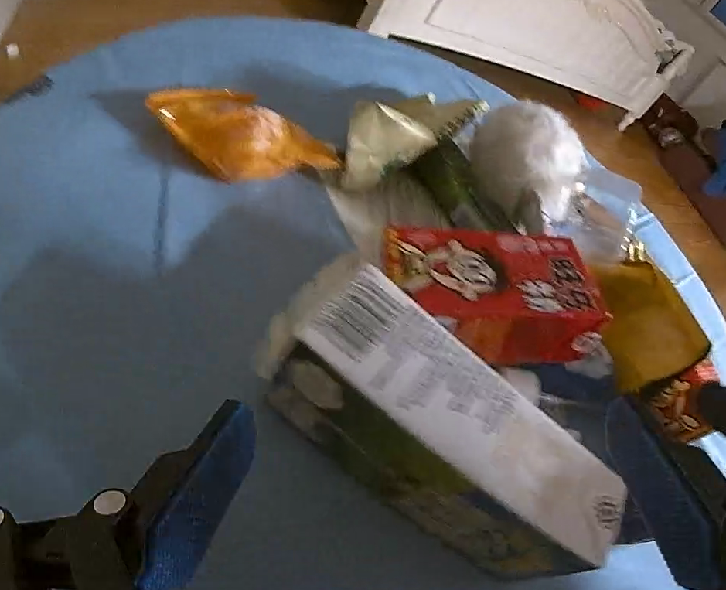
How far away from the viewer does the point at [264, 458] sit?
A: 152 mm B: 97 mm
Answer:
A
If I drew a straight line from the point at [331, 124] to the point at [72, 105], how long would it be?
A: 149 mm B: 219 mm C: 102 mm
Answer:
A
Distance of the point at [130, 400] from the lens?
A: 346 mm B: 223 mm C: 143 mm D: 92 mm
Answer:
C
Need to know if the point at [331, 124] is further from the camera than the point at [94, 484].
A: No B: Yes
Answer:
B
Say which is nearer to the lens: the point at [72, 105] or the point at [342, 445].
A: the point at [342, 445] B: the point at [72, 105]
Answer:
A
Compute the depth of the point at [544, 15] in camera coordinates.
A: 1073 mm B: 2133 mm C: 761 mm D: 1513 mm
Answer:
D
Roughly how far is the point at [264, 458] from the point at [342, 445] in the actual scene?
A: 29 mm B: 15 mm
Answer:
A
